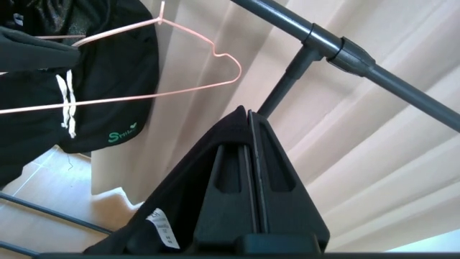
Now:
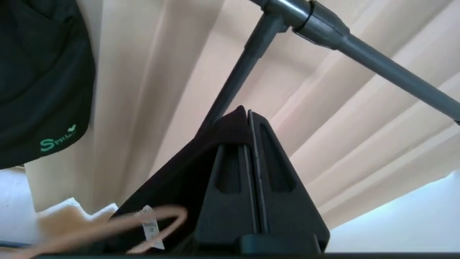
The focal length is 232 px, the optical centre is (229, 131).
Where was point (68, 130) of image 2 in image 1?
[130, 127]
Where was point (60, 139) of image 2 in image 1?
[123, 134]
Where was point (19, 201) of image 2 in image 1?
[80, 183]
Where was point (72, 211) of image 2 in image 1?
[119, 199]
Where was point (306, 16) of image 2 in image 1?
[337, 49]
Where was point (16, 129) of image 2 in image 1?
[96, 122]
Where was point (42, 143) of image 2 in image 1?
[110, 135]
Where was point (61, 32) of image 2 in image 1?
[140, 48]
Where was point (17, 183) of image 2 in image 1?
[80, 168]
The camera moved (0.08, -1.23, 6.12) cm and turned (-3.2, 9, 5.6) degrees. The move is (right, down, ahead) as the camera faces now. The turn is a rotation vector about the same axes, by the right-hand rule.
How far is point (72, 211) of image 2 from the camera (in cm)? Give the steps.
Same point in image 1: (119, 199)
Lens distortion: small
With the camera's turn undone = (119, 199) rotated by (3.2, -9, -5.6) degrees = (80, 204)
Disparity in x = 80 − 72 = 8 px, too small to triangulate
Depth by eye ≈ 101.5 cm
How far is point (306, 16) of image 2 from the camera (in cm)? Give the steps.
Same point in image 1: (337, 49)
Lens distortion: small
With the camera's turn undone = (337, 49) rotated by (3.2, -9, -5.6) degrees = (289, 31)
Disparity in x = 289 − 306 = -17 px
Pixels from centre = 289 − 229 = 60 px
Depth = (focal length × move right − pixels from centre × move ahead) / disparity = (232 × 0.08 − 60 × 6.12) / (-17) = (18.56 − 367.2) / (-17) = -348.64 / (-17) = 20.5 cm
